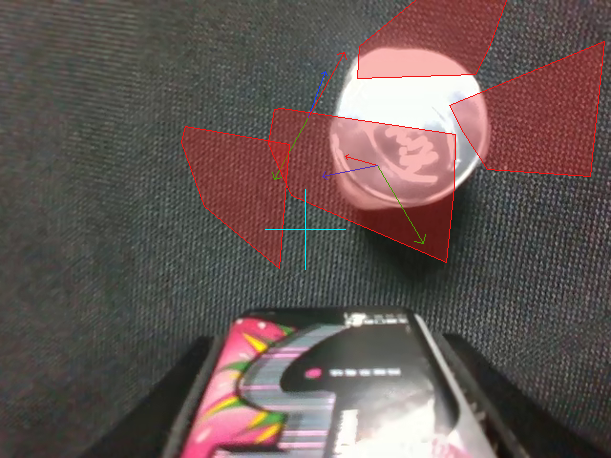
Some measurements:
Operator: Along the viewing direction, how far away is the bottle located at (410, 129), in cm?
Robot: 11.3 centimeters
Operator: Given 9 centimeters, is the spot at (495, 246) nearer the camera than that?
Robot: no
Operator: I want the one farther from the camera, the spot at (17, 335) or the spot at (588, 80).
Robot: the spot at (17, 335)
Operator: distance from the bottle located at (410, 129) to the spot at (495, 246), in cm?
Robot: 9.8 centimeters
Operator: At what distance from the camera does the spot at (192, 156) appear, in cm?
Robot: 20.1 centimeters
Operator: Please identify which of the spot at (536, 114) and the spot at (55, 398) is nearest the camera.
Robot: the spot at (536, 114)
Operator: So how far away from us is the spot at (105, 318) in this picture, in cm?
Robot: 21.3 centimeters
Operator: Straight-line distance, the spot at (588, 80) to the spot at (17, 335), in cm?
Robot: 26.0 centimeters
